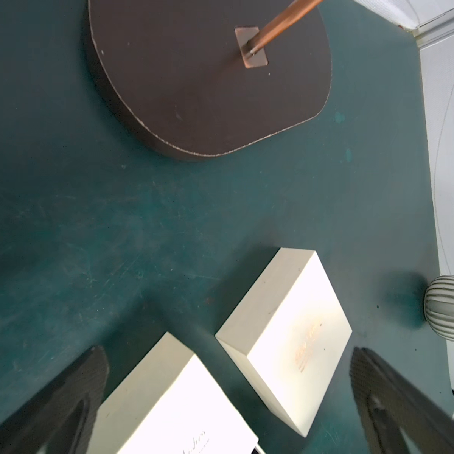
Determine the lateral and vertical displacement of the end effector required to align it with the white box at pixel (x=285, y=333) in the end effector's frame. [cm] In the gripper's frame, pointing the fingers straight at the white box at pixel (x=285, y=333) calls for a shift of 3.7 cm to the right and 5.4 cm down.
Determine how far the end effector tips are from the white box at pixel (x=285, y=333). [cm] About 8.8 cm from the white box at pixel (x=285, y=333).
